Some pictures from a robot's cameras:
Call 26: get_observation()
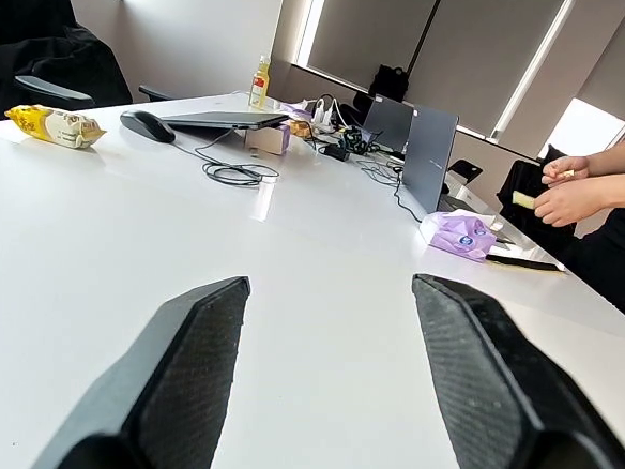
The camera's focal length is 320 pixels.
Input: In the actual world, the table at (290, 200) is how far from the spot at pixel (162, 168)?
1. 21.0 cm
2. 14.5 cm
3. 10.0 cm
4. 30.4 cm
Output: 1
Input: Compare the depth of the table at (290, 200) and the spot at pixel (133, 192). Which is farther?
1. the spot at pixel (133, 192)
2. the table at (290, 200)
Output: 2
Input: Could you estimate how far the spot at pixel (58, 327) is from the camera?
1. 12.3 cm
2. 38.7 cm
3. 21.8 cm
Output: 3
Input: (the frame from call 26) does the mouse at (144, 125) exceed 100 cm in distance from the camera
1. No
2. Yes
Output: 1
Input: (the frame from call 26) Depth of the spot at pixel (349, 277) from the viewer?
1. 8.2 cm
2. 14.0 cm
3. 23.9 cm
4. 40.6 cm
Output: 4
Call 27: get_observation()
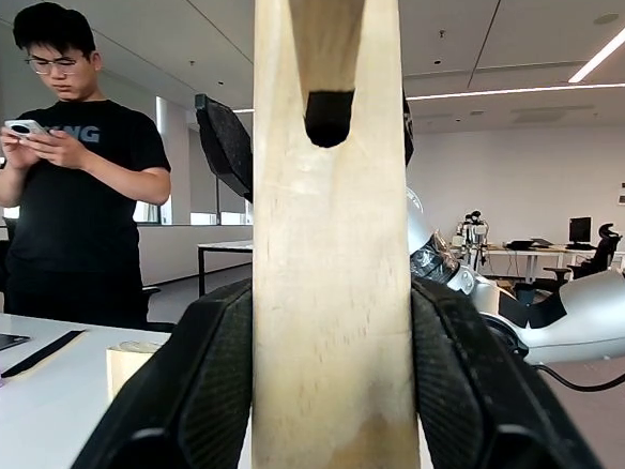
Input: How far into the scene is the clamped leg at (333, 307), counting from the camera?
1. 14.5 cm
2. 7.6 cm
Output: 2
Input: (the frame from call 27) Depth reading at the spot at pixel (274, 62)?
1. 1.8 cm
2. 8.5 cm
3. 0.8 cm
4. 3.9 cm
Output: 2
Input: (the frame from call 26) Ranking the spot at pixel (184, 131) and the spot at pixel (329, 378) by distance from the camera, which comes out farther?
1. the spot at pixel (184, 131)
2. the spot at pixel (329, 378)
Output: 1
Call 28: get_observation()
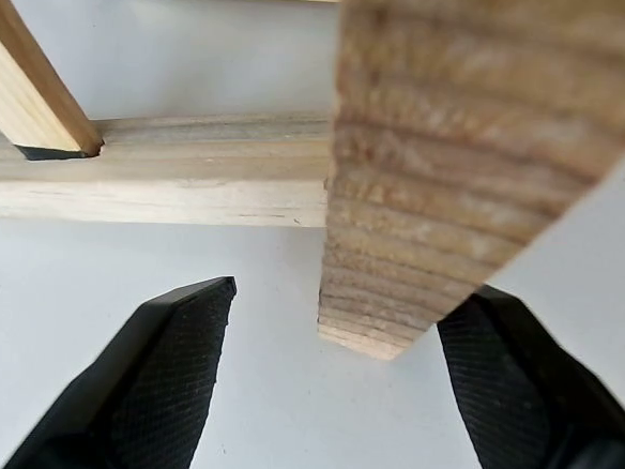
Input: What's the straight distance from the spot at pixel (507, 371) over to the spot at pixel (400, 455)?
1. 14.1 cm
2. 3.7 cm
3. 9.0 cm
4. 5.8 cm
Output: 4
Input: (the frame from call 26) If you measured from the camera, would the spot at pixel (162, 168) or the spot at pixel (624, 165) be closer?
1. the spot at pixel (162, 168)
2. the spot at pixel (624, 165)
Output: 1
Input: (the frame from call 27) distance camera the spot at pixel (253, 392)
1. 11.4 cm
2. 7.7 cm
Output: 2
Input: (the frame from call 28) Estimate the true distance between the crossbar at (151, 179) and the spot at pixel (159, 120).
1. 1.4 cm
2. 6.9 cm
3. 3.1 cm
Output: 3
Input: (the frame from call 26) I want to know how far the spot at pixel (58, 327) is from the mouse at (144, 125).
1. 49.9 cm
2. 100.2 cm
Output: 1
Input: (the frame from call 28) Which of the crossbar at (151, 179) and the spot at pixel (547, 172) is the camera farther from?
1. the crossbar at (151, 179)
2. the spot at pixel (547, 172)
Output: 1
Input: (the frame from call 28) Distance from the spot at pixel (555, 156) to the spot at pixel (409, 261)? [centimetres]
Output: 2.8 cm
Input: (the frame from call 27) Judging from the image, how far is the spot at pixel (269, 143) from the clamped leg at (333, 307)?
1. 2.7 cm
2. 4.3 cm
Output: 2
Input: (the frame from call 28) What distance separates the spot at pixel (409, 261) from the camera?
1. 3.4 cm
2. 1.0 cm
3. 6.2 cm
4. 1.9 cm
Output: 3
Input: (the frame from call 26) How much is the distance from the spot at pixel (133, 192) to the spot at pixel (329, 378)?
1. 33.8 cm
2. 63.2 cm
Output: 1
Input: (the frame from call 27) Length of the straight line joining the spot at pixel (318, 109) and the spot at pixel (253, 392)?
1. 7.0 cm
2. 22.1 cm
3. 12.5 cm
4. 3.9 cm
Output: 1
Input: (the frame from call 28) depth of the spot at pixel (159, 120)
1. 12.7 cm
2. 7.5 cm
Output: 1
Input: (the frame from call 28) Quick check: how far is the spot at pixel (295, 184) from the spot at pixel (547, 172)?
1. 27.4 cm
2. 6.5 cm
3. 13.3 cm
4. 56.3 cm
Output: 2
